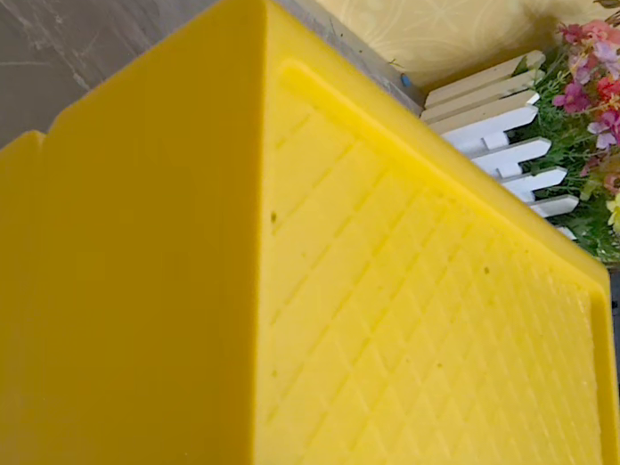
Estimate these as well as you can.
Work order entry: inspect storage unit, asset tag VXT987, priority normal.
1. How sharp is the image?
Somewhat soft and blurry
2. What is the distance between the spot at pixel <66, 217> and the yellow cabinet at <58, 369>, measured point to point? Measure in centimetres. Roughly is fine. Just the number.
3
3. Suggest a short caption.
Yellow plastic object beside flowers and fence
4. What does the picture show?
A large yellow plastic object with a crisscross-textured face fills most of the view, with a small white picket fence and colorful flowers behind it.
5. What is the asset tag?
The asset tag is VXT987.
